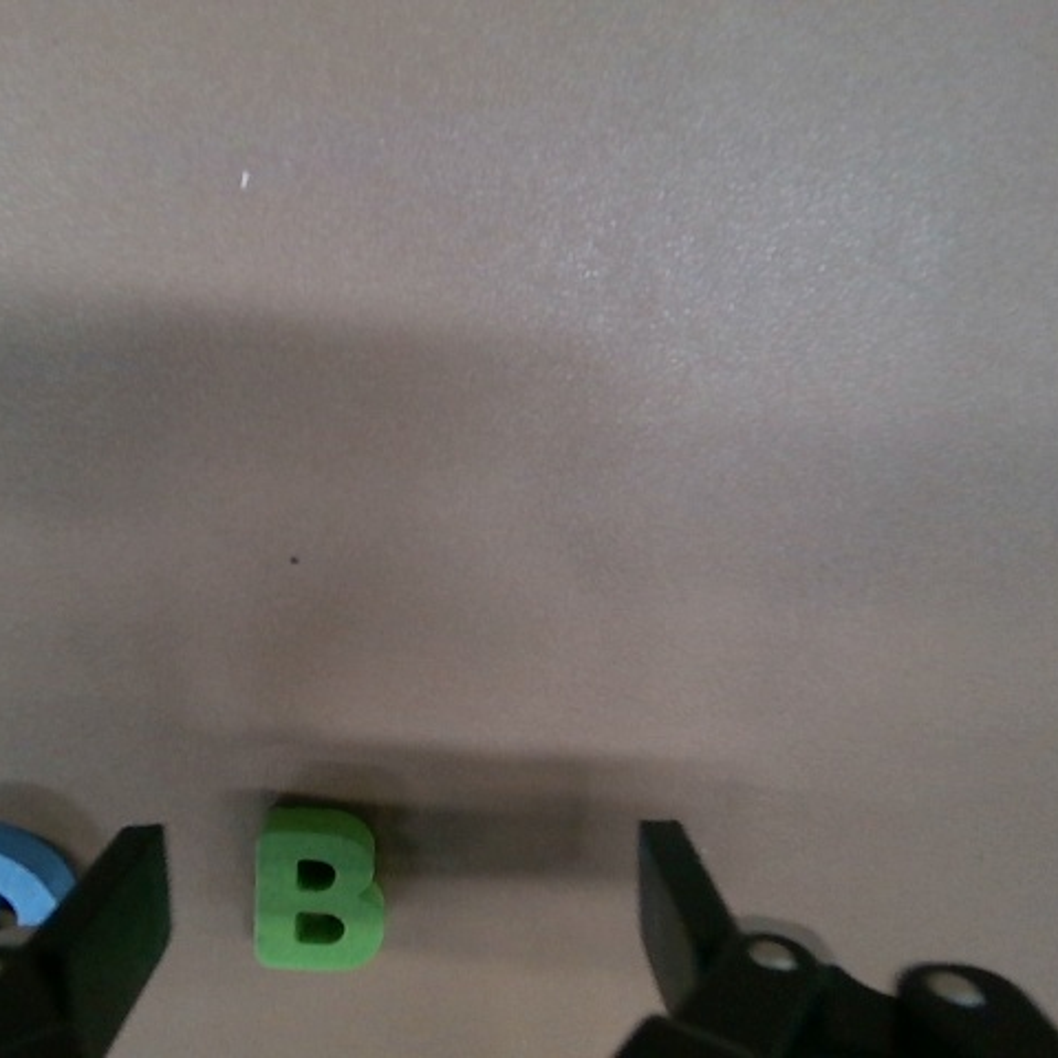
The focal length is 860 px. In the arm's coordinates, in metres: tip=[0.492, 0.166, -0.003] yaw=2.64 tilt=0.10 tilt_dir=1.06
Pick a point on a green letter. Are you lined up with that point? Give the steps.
Green letter: pixel (318, 909)
Spot straight below the gripper: (403, 833)
Offset right in the image ≈ -0.016 m
Offset up in the image ≈ -0.011 m
Image right, in the arm's axes = (cos(yaw), sin(yaw)) = (cos(2.64), sin(2.64)) = (-0.877, 0.481)
Image up, in the arm's axes = (-sin(yaw), cos(yaw)) = (-0.481, -0.877)
Move = offset right × image right + offset up × image up = -0.016 × (-0.877, 0.481) + (-0.011) × (-0.481, -0.877) = (0.019, 0.002) m
Target = tip + move = (0.492, 0.166) + (0.019, 0.002) = (0.511, 0.168) m
Distance to move = √(0.019² + 0.002²) = 0.019 m
Lined up (within 0.02 m)? 0.019 < 0.02, so yes
